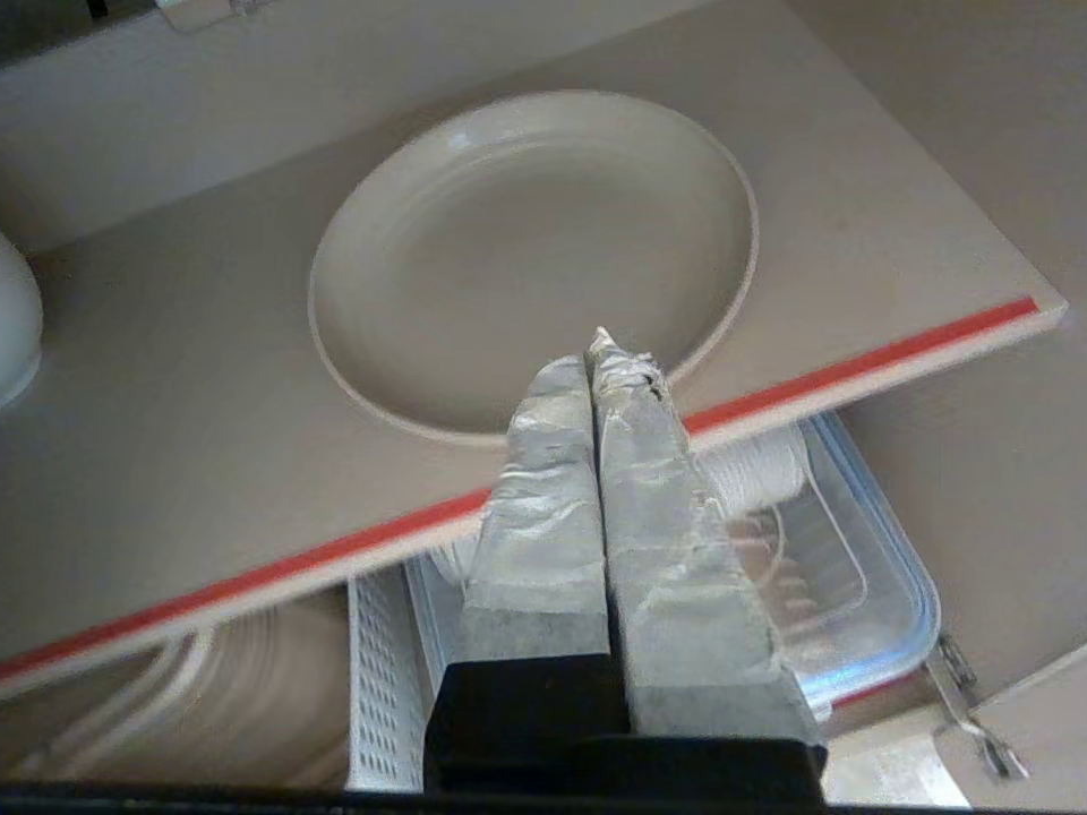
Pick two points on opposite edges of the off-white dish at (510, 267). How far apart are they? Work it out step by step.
Physical size: about 20.3 cm
Edges: (315, 339), (747, 181)
Size in pixels = sqrt((747 - 315)^2 + (339 - 181)^2) = 460 px
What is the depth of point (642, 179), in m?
0.355
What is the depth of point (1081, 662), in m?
0.347
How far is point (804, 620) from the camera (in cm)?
42.8
